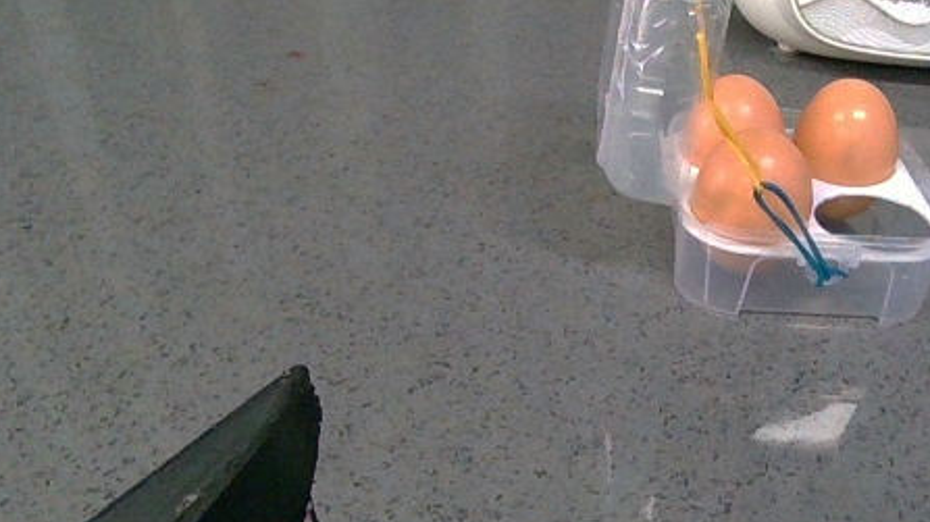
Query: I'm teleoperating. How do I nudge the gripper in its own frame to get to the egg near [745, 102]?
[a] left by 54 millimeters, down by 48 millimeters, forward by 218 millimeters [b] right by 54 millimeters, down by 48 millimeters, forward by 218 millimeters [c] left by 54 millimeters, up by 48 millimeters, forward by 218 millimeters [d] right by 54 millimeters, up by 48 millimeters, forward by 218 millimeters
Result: b
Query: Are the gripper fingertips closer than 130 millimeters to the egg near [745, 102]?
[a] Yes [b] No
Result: b
